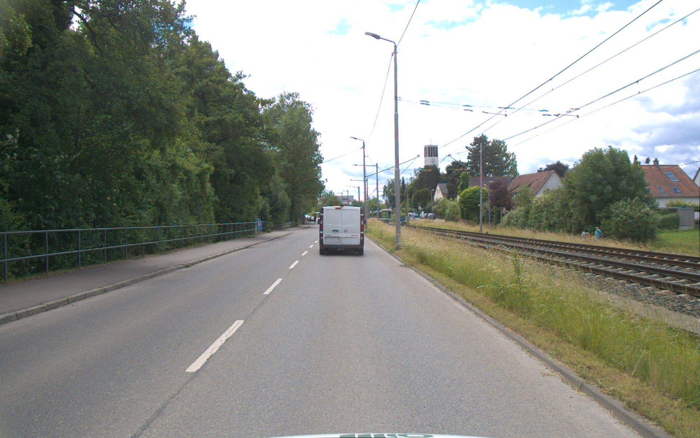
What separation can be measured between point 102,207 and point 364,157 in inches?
1572

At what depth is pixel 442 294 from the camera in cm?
1214

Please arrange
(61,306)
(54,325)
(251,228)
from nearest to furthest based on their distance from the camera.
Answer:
(54,325) → (61,306) → (251,228)

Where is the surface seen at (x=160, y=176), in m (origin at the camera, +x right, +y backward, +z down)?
(-8.51, -25.72, -1.62)

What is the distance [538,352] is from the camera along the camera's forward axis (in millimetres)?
6826

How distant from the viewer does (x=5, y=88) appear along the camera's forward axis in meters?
16.0

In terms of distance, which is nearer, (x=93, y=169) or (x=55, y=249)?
(x=55, y=249)

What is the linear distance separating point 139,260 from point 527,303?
55.3 ft

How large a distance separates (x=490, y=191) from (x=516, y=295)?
71.7 meters

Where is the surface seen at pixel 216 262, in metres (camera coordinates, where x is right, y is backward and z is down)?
(-5.19, -21.88, 1.66)

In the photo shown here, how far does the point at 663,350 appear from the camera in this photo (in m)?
5.77

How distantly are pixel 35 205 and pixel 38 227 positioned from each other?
104 cm

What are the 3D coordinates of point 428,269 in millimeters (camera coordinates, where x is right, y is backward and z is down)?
(2131, -17187, 1497)

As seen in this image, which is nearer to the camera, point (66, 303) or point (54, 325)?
point (54, 325)

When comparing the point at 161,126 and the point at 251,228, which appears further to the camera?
the point at 251,228

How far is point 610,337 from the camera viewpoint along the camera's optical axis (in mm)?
6595

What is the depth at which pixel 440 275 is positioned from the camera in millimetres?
15214

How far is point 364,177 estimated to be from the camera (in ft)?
191

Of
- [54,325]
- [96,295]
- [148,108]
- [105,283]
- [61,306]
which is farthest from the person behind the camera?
[148,108]

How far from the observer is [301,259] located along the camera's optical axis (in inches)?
849

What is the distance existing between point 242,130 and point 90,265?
25.5 meters

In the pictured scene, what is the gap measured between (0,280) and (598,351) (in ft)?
42.8

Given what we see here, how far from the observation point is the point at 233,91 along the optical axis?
4536cm
